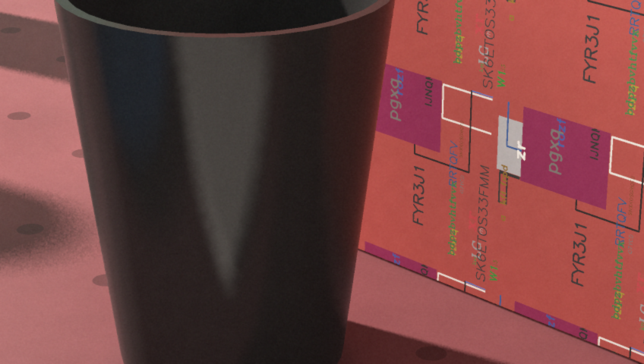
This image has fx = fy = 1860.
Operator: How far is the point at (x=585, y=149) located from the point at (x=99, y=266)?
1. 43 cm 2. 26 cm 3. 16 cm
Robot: 3. 16 cm
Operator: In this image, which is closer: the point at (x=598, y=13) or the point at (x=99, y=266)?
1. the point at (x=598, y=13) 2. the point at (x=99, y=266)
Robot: 1. the point at (x=598, y=13)
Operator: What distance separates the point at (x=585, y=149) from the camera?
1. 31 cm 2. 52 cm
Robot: 2. 52 cm
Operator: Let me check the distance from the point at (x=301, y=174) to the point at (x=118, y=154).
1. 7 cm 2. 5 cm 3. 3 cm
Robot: 2. 5 cm
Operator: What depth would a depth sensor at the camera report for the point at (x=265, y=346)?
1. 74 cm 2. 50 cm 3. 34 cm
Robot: 2. 50 cm
